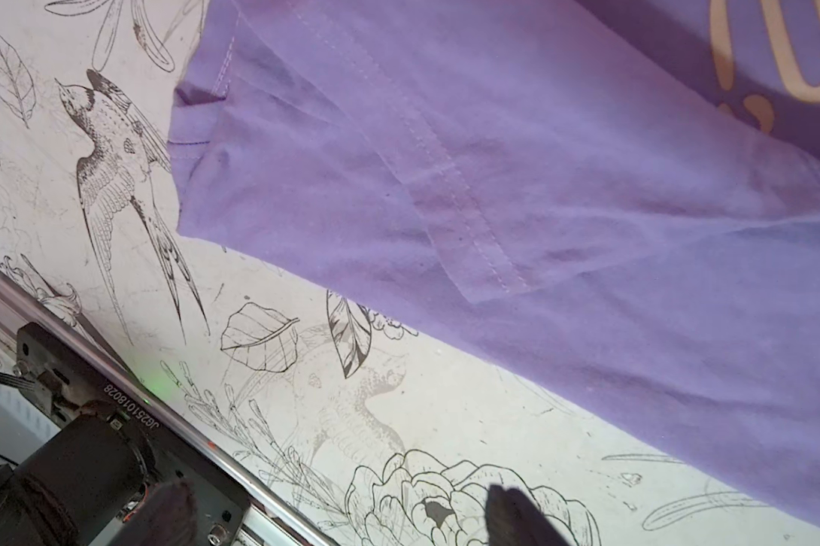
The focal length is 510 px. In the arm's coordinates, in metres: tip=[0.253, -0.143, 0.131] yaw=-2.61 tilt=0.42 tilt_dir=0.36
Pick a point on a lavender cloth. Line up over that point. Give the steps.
Lavender cloth: pixel (426, 138)
Spot straight below the gripper: (466, 247)
Error right in the picture ≈ -0.019 m
Error up in the picture ≈ 0.039 m
Picture right, in the arm's axes = (cos(yaw), sin(yaw)) = (cos(-2.61), sin(-2.61)) = (-0.862, -0.507)
Picture up, in the arm's axes = (-sin(yaw), cos(yaw)) = (0.507, -0.862)
Move = error right × picture right + error up × picture up = -0.019 × (-0.862, -0.507) + 0.039 × (0.507, -0.862) = (0.036, -0.024) m
New position = tip + move = (0.253, -0.143) + (0.036, -0.024) = (0.289, -0.167) m
Distance to move = √(0.036² + (-0.024)²) = 0.043 m
Lined up before the move (within 0.02 m)? 0.043 ≥ 0.02, so no
